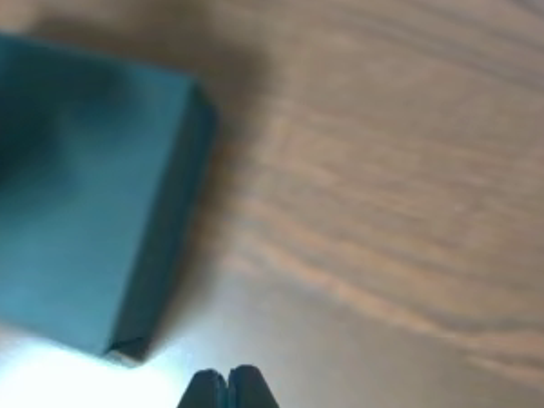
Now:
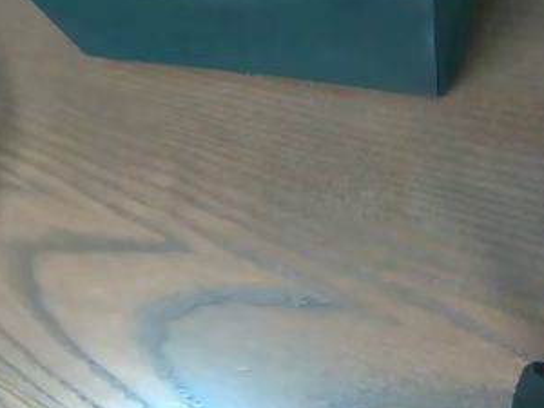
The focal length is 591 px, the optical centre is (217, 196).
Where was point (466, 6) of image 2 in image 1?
[167, 282]
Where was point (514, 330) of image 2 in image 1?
out of view
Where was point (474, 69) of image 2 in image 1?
[168, 324]
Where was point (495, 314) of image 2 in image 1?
out of view
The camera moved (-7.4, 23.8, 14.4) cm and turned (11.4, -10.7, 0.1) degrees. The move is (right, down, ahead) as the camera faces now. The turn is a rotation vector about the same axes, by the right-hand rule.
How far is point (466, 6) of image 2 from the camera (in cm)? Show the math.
Match in image 1: (167, 282)
Lens distortion: small
Corrected for the turn = (167, 282) rotated by (-11.4, 10.7, -0.1) degrees = (279, 408)
Shift in y = 408 - 6 = 402 px
Pixels from centre = 408 - 196 = 212 px
Depth = (focal length · move down - pixels from centre · move ahead) / shift = (591 · 23.8 - 212 · 14.4) / 402 = (14065.8 - 3052.8) / 402 = 11013 / 402 = 27.4 cm
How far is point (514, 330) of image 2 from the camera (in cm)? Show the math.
Match in image 1: out of view, so can't triangulate
Depth ≈ 22.8 cm
